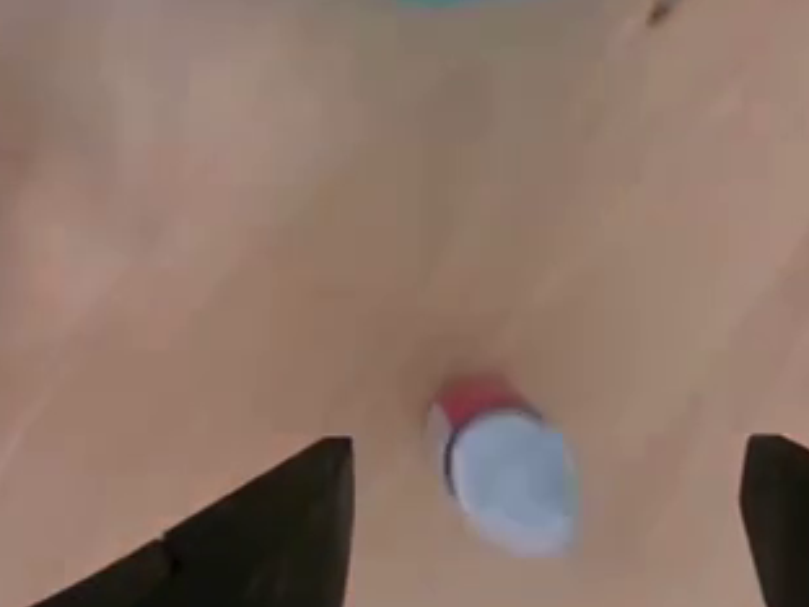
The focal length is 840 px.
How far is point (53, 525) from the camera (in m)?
0.14
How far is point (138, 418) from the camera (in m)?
0.15
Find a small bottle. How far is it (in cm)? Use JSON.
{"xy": [509, 470], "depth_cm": 12.9}
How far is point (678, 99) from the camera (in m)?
0.16
